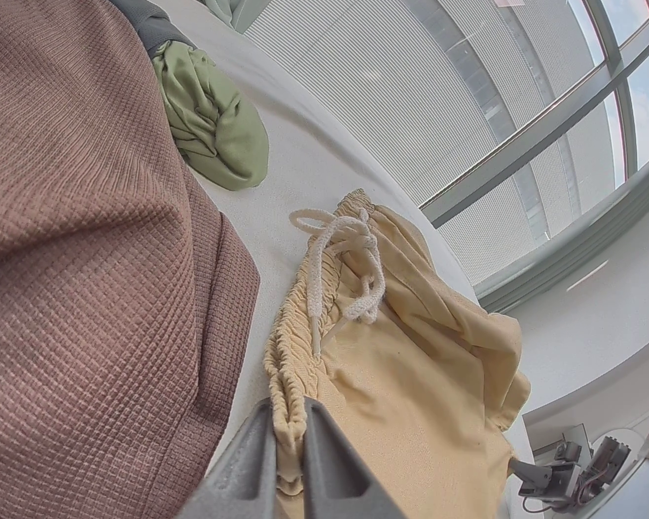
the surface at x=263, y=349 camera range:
11.2 centimetres
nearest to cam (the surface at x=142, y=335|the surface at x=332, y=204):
The surface at x=142, y=335
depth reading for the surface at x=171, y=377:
6.6 centimetres
